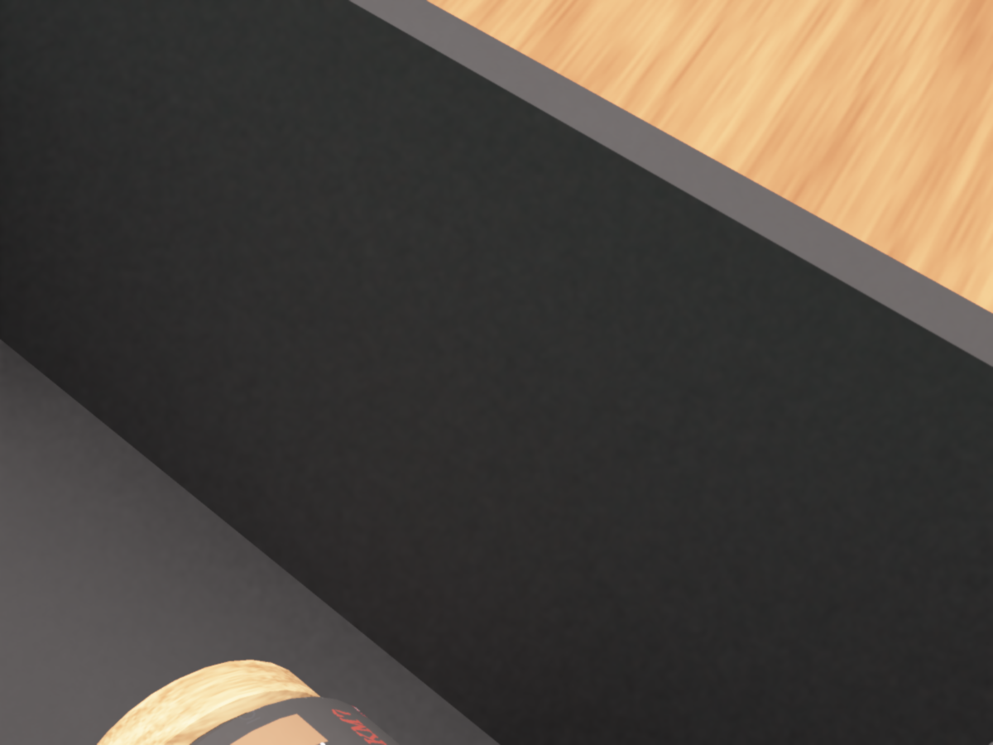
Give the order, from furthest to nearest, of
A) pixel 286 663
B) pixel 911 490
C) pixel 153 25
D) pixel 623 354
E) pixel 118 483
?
pixel 118 483, pixel 286 663, pixel 153 25, pixel 623 354, pixel 911 490

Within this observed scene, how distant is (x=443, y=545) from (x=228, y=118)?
100mm

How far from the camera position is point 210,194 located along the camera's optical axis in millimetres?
548

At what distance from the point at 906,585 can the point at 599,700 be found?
4.27 inches

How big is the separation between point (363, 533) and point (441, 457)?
4.8 cm

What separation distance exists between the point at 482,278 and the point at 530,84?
46 millimetres

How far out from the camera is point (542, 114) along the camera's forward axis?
17.36 inches

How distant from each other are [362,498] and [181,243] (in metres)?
0.072

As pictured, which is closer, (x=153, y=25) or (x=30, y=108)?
(x=153, y=25)

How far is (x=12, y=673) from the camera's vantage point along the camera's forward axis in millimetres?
571

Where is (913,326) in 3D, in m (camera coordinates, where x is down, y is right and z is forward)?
(-0.007, 0.064, 0.389)

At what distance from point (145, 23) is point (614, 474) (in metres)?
0.151

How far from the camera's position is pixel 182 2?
1.715 ft

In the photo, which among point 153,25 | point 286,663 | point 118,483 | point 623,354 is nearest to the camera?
point 623,354

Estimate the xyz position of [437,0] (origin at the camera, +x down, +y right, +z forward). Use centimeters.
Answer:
(-12.1, -1.9, 82.5)

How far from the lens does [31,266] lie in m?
0.639

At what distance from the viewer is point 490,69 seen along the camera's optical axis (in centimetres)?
45.2

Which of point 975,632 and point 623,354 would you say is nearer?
point 975,632

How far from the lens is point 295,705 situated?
1.526 ft

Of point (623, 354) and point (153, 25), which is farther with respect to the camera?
point (153, 25)

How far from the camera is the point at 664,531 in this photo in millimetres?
465

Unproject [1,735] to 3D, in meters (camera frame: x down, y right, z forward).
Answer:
(0.080, -0.109, 0.556)

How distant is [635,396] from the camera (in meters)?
0.455
